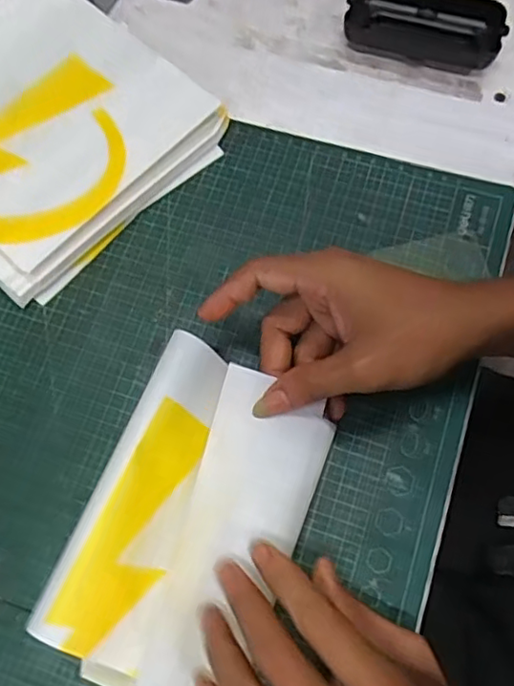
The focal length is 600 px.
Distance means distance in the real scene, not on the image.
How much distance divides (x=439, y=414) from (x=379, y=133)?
21.1 centimetres

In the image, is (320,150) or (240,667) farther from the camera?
(320,150)

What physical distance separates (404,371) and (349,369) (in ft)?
0.09

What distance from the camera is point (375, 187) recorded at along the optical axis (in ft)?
1.41

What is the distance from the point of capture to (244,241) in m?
0.42

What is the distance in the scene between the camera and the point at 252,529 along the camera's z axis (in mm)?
314

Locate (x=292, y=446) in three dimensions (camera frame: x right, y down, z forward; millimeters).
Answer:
(20, 60, 341)

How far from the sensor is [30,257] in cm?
38.3

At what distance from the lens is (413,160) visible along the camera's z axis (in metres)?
0.44

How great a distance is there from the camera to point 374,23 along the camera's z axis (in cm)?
47.6

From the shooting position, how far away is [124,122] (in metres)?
0.42

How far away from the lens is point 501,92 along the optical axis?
0.46 m

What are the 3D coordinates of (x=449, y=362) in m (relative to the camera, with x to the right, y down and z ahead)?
(0.099, 0.011, 0.315)

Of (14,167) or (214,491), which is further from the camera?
(14,167)

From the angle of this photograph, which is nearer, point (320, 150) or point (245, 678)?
point (245, 678)

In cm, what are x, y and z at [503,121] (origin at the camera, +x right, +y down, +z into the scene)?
(17.9, -16.0, 45.7)

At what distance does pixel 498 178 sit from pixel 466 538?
262 millimetres

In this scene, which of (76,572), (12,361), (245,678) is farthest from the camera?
(12,361)

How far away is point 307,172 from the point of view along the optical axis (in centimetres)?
43.7

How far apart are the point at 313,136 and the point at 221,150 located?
0.229 ft

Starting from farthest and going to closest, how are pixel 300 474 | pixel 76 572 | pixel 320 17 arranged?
1. pixel 320 17
2. pixel 300 474
3. pixel 76 572

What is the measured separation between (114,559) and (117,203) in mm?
228

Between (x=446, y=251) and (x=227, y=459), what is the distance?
20.6 cm
